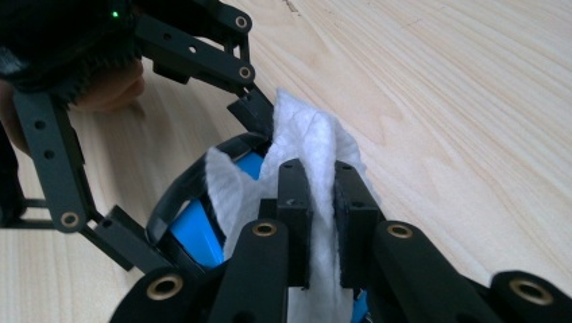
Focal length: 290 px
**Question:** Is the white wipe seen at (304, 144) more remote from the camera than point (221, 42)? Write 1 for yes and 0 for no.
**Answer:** 0

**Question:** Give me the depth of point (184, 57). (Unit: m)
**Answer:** About 0.117 m.

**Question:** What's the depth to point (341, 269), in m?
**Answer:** I'd say 0.075 m.

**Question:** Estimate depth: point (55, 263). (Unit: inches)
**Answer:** Its depth is about 5.8 in.

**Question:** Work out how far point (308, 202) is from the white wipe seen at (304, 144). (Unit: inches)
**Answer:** It comes to 0.8 in.

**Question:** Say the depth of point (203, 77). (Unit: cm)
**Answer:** It's about 12.9 cm away.

